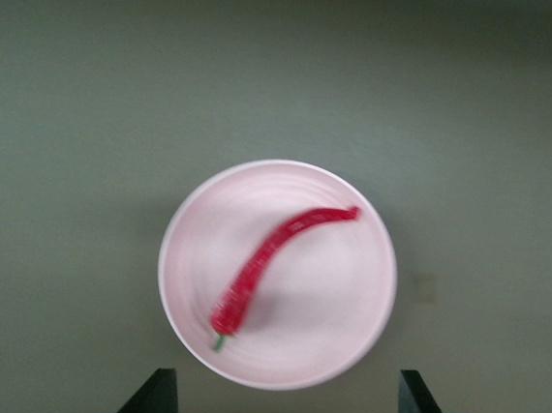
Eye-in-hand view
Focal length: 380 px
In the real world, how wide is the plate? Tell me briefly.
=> 20.3 cm or so.
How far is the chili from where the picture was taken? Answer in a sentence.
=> It's roughly 32.8 cm from the lens.
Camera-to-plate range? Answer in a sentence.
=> It's 33.9 cm away.
